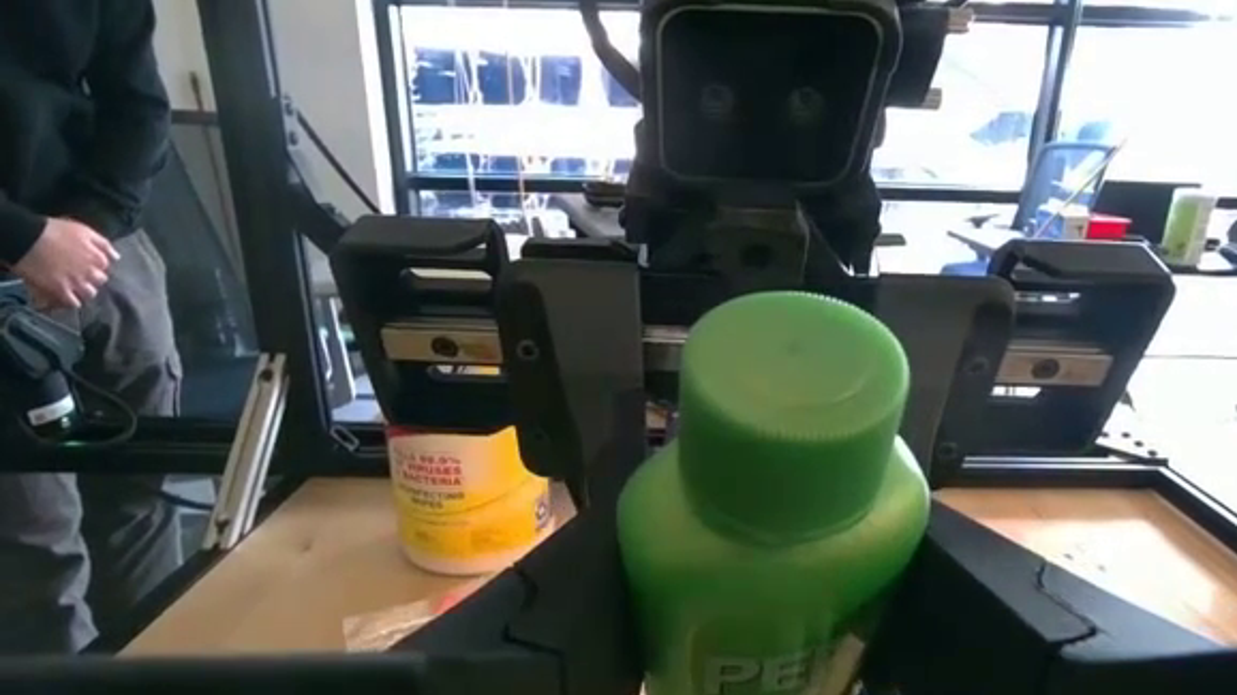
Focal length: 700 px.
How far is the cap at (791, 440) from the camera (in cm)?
7.7
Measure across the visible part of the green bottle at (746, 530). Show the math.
True size ≈ 3.5 cm
Opposite edges: (619, 530), (923, 530)
Apparent size = 923 - 619 = 304 px
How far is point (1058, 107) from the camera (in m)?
3.254
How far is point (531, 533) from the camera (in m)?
0.473
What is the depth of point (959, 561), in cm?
7.5
